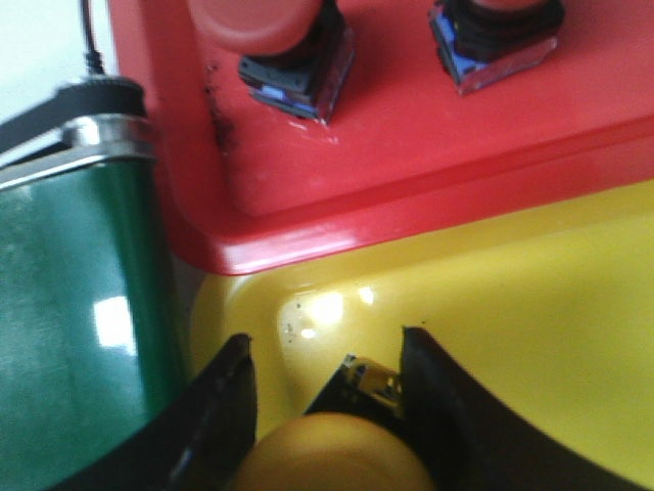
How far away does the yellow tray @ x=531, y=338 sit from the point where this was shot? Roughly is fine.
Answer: 0.19 m
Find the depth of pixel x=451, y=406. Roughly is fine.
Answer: 0.08 m
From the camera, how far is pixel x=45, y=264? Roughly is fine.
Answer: 0.15 m
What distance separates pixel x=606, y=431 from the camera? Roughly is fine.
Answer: 0.19 m
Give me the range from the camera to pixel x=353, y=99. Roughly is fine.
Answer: 0.21 m
